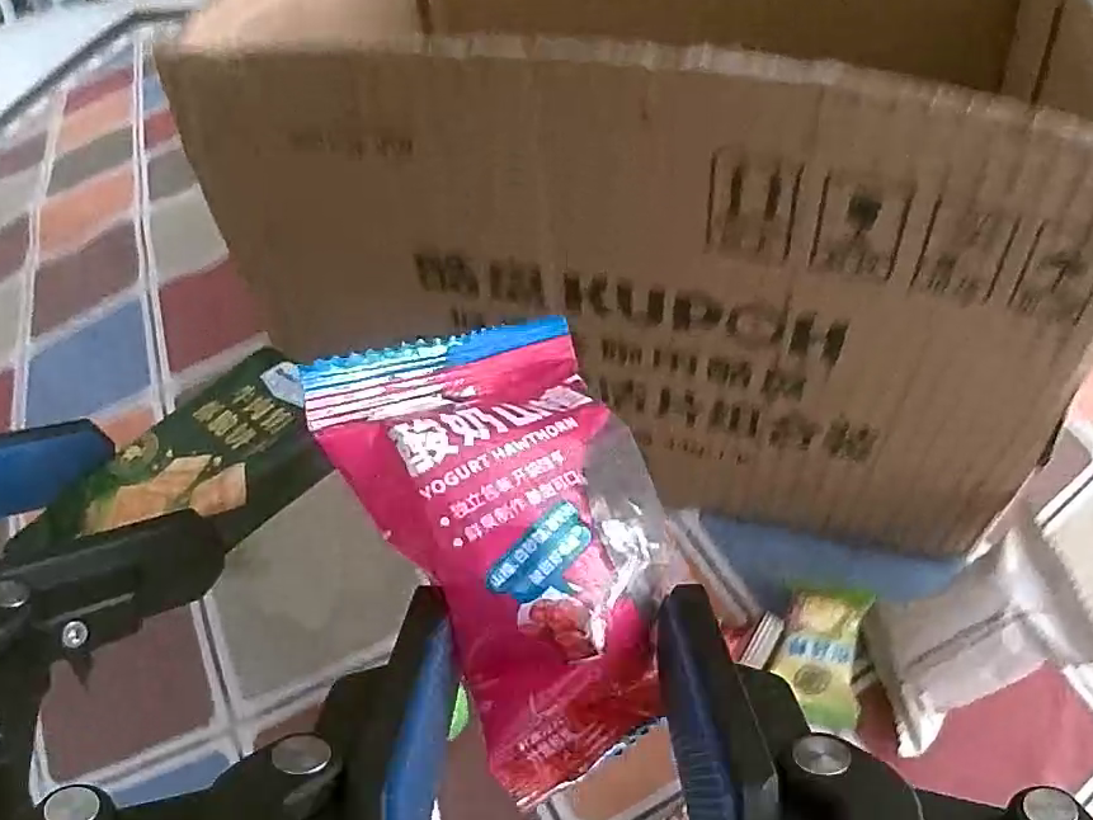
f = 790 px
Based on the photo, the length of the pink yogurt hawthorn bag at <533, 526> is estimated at 67mm.
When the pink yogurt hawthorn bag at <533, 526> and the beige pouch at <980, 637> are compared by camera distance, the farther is the beige pouch.
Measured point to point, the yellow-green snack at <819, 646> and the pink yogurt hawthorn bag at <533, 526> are 121mm apart.
